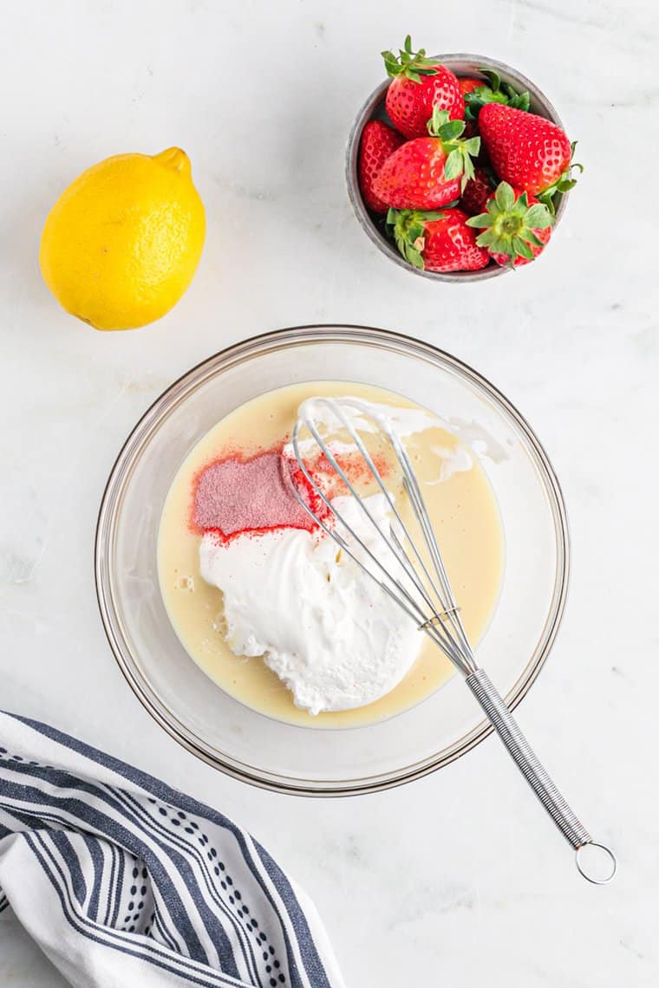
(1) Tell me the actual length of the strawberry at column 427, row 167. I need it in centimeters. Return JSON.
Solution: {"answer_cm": 4.7}
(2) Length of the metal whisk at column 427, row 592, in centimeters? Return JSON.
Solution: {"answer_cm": 24.9}
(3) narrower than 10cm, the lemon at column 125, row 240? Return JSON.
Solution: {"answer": true}
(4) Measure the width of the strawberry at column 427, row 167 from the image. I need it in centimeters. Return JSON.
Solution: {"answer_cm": 3.2}
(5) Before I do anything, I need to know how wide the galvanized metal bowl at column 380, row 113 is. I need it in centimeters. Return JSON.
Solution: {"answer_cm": 10.1}
